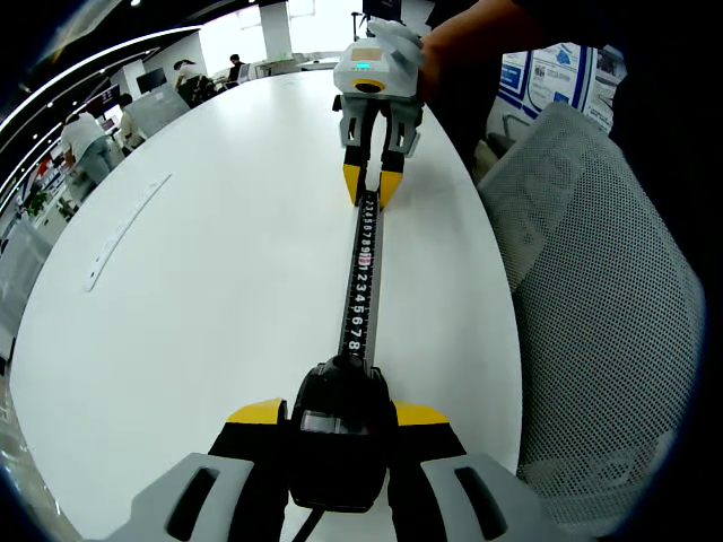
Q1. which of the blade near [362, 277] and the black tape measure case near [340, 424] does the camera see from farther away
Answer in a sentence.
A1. In terms of distance to the camera, between the blade near [362, 277] and the black tape measure case near [340, 424] the larger belongs to the blade.

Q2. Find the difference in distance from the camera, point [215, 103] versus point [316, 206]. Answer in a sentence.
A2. The range offset of point [215, 103] beyond point [316, 206] is 0.508 m.

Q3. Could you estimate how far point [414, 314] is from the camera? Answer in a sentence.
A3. Seen from the camera, point [414, 314] lies at a depth of 0.199 m.

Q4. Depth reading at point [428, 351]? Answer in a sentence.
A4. Along the camera's viewing axis, point [428, 351] is 0.182 m out.

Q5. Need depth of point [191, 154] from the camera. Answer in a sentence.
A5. The z-distance from the camera to point [191, 154] is 0.418 m.

